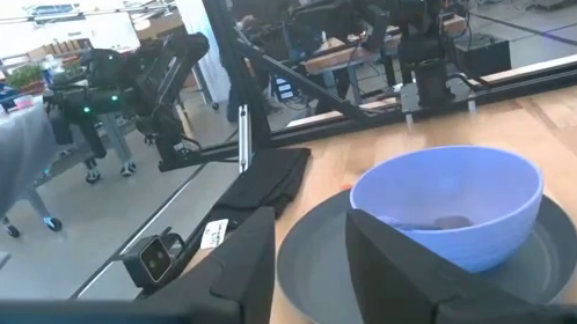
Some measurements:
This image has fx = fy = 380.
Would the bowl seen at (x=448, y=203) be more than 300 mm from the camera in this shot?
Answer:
yes
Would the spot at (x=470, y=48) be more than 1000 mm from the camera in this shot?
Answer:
yes
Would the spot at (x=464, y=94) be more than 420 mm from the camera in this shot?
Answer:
yes
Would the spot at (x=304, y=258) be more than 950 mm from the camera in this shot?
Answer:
no
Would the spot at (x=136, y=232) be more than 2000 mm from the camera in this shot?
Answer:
yes
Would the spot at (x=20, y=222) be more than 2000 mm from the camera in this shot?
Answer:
yes
